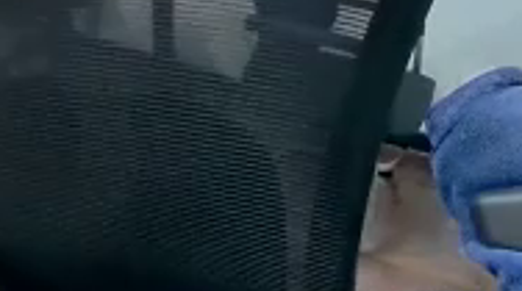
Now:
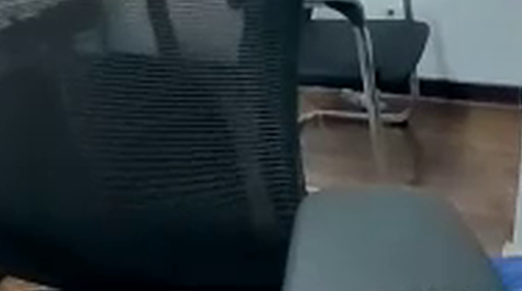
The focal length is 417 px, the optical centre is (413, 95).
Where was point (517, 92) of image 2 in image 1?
hidden
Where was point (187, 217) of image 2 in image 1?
[203, 279]
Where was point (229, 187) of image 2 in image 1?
[262, 258]
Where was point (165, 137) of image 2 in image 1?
[200, 191]
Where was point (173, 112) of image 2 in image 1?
[217, 166]
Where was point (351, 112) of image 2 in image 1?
hidden
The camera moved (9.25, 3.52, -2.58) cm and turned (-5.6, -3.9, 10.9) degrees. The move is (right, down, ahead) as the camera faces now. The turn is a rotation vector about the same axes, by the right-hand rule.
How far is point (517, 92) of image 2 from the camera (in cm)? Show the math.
In image 1: hidden, so can't triangulate
Depth by eye ≈ 170.1 cm
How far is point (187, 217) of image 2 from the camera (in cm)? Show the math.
In image 1: (203, 279)
Lens distortion: too large to triangulate
Depth by eye ≈ 36.8 cm
